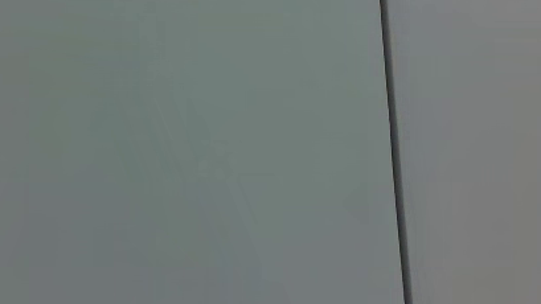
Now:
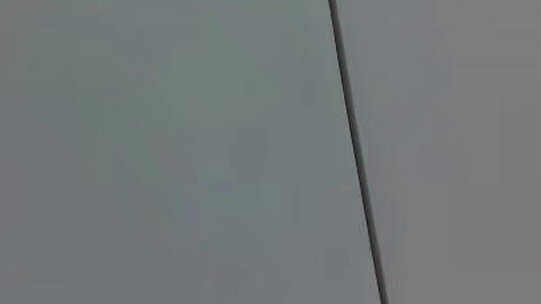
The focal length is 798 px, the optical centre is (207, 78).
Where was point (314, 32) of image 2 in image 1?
[376, 138]
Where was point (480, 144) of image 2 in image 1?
[534, 270]
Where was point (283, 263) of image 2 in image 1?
out of view
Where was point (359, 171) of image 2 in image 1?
[408, 282]
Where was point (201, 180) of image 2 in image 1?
[251, 273]
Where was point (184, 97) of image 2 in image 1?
[244, 188]
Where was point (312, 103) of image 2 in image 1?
[368, 209]
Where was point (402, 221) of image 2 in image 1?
out of view
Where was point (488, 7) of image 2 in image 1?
out of view
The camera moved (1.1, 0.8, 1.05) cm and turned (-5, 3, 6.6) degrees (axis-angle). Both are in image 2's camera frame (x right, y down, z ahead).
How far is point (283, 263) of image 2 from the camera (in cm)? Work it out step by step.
In image 1: out of view, so can't triangulate
Estimated depth ~ 33.9 cm
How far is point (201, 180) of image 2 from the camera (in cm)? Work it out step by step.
In image 1: (251, 273)
Lens distortion: small
Without the rotation = (251, 273) rotated by (5, -3, -6.6) degrees = (227, 197)
Shift in x = 227 - 201 = 26 px
Pixels from centre = 227 - 207 = 20 px
Depth = (focal length * move right - pixels from centre * move ahead) / shift = (798 * 1.1 - 20 * 1.05) / 26 = (877.8 - 21) / 26 = 856.8 / 26 = 33.0 cm
